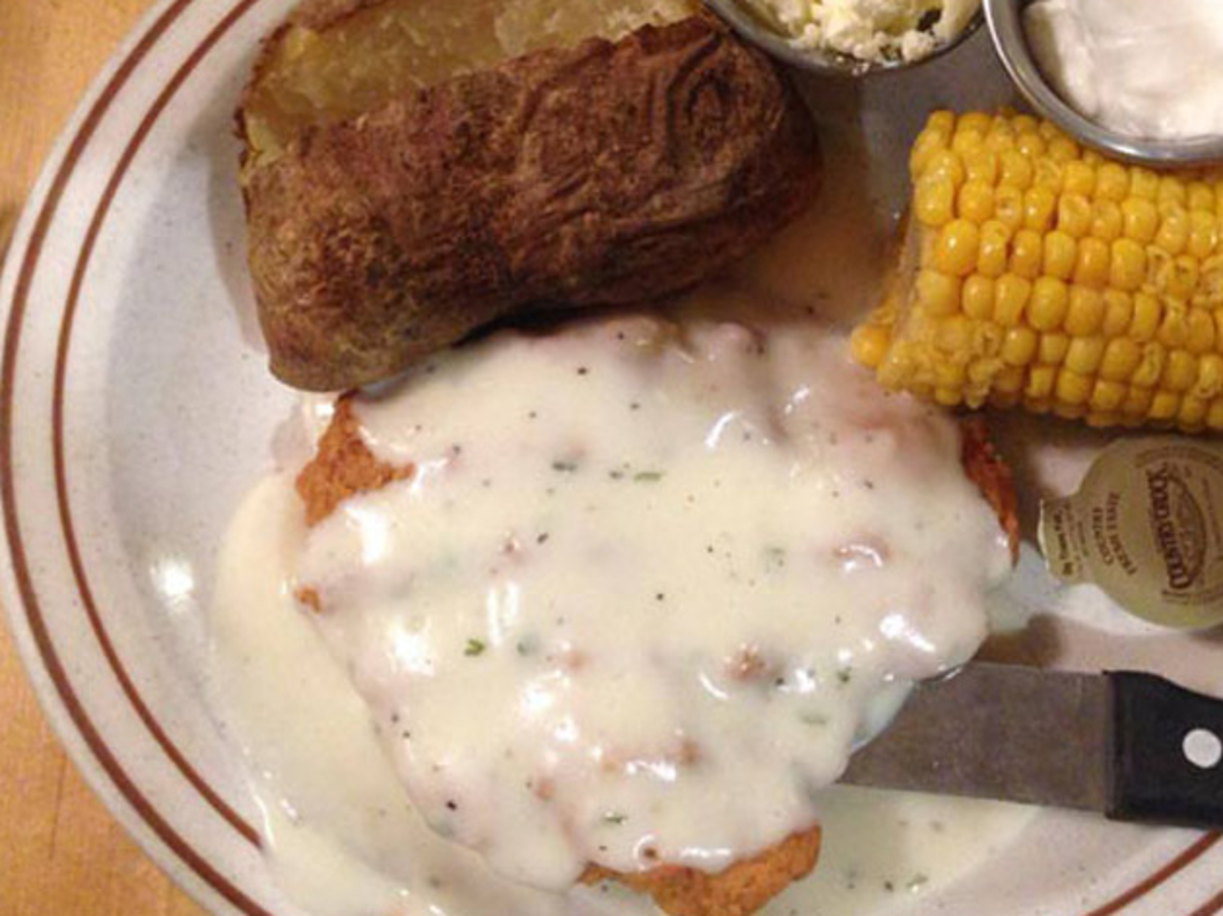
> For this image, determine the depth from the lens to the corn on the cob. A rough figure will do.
373 millimeters
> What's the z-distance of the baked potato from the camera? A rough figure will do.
371 millimeters
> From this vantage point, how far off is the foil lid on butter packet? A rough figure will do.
398 millimeters
